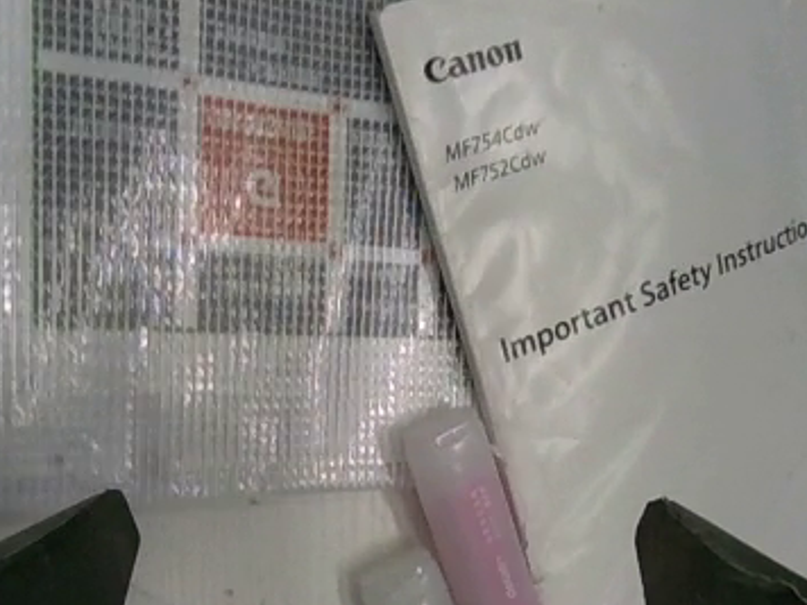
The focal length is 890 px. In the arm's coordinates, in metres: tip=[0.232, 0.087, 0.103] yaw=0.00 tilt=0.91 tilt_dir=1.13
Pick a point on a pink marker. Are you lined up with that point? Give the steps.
Pink marker: pixel (447, 447)
Going straight down, the gripper lands at: (230, 455)
Offset right in the picture ≈ 0.060 m
Offset up in the picture ≈ 0.000 m
Picture right, in the arm's axes = (cos(yaw), sin(yaw)) = (cos(0.00), sin(0.00)) = (1.000, 0.000)
Picture up, in the arm's axes = (-sin(yaw), cos(yaw)) = (0.000, 1.000)
Move = offset right × picture right + offset up × picture up = 0.060 × (1.000, 0.000) + 0.000 × (0.000, 1.000) = (0.060, 0.000) m
New position = tip + move = (0.232, 0.087) + (0.060, 0.000) = (0.292, 0.087) m
Length of the move = √(0.060² + 0.000²) = 0.060 m
Lined up (within 0.02 m)? 0.060 ≥ 0.02, so no
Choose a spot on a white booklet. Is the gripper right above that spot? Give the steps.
White booklet: pixel (663, 134)
Going straight down, the gripper lands at: (230, 455)
Offset right in the picture ≈ 0.126 m
Offset up in the picture ≈ 0.092 m
Picture right, in the arm's axes = (cos(yaw), sin(yaw)) = (cos(0.00), sin(0.00)) = (1.000, 0.000)
Picture up, in the arm's axes = (-sin(yaw), cos(yaw)) = (0.000, 1.000)
Move = offset right × picture right + offset up × picture up = 0.126 × (1.000, 0.000) + 0.092 × (0.000, 1.000) = (0.126, 0.092) m
New position = tip + move = (0.232, 0.087) + (0.126, 0.092) = (0.358, 0.179) m
Length of the move = √(0.126² + 0.092²) = 0.156 m
Lined up (within 0.02 m)? 0.156 ≥ 0.02, so no
